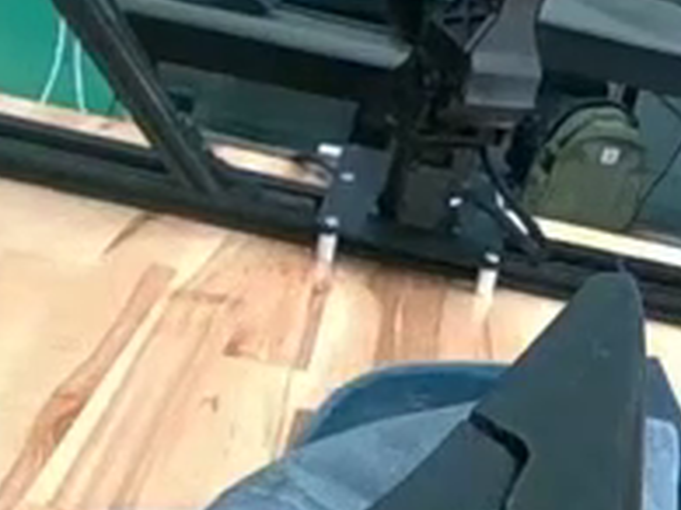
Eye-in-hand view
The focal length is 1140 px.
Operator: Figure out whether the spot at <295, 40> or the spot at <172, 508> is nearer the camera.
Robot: spot at <172, 508>
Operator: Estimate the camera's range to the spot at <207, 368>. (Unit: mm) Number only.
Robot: 591
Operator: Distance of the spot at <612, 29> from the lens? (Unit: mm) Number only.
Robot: 1212
